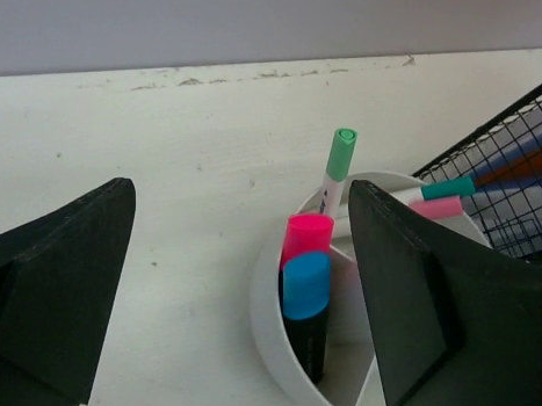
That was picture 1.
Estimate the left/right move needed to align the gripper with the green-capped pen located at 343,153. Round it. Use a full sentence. The sideways correction needed to align the end effector with the green-capped pen located at 343,153 is 5 centimetres right.
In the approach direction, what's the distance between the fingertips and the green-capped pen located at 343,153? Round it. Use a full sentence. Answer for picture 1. Along the gripper's pointing direction, the green-capped pen located at 343,153 lies ahead of the fingertips by 7 centimetres.
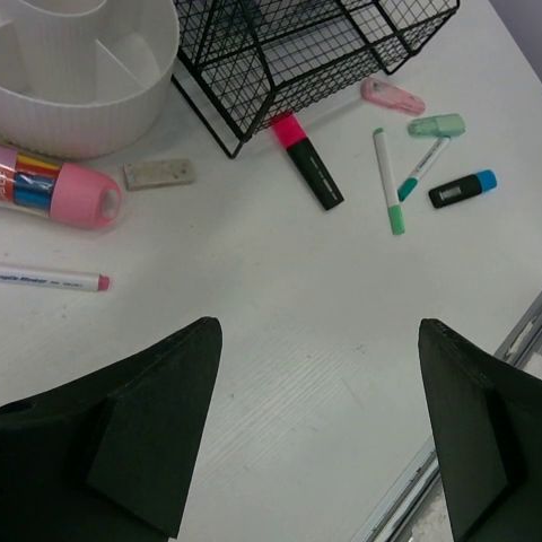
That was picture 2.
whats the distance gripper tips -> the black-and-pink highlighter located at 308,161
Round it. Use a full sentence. From the end effector fingertips to the black-and-pink highlighter located at 308,161 it is 31 centimetres.
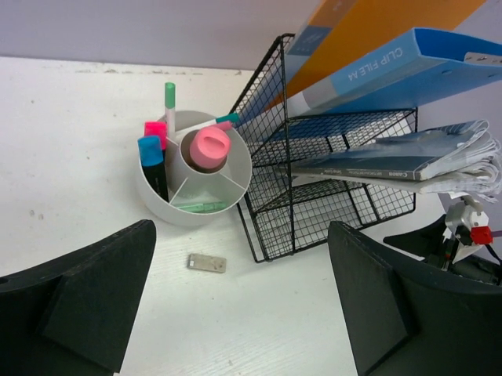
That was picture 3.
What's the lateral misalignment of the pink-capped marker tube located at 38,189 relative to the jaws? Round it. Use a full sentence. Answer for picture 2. Laterally, the pink-capped marker tube located at 38,189 lies away from the gripper tips by 20 centimetres left.
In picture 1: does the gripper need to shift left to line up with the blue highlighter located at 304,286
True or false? false
